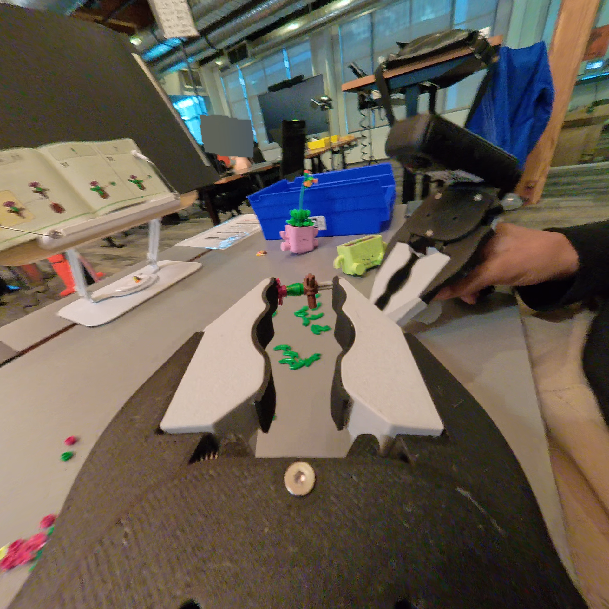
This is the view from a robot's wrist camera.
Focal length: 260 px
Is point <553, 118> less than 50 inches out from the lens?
no
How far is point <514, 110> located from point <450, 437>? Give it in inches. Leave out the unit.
93.0
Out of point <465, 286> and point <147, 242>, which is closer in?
point <465, 286>
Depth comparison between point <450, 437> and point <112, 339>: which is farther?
point <112, 339>
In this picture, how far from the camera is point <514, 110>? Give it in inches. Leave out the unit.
63.1
